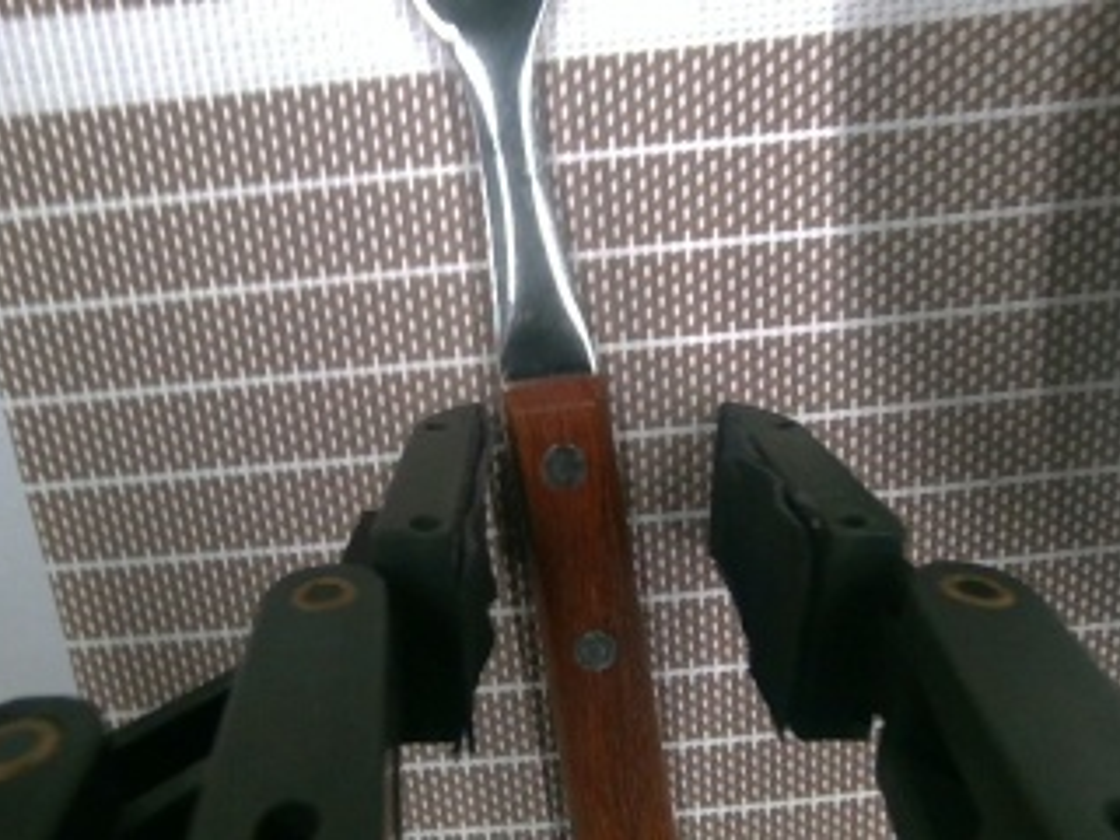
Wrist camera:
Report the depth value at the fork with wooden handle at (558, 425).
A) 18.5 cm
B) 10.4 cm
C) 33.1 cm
B)
